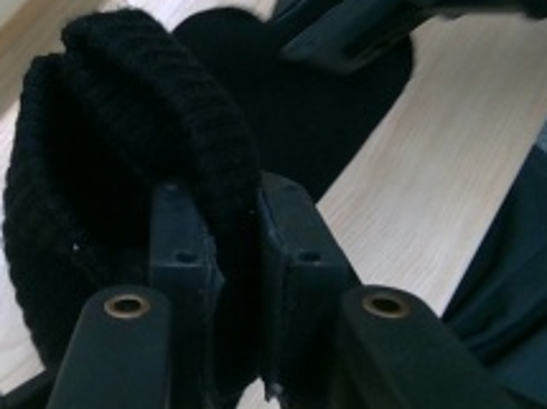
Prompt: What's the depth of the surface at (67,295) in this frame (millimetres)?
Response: 113 millimetres

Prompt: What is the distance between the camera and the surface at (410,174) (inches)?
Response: 9.1 inches

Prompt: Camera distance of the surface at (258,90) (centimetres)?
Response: 19.1 centimetres

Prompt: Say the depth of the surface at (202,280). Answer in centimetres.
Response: 7.9 centimetres

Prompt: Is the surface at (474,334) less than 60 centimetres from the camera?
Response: yes

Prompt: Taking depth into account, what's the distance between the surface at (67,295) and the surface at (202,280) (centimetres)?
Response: 4.9 centimetres

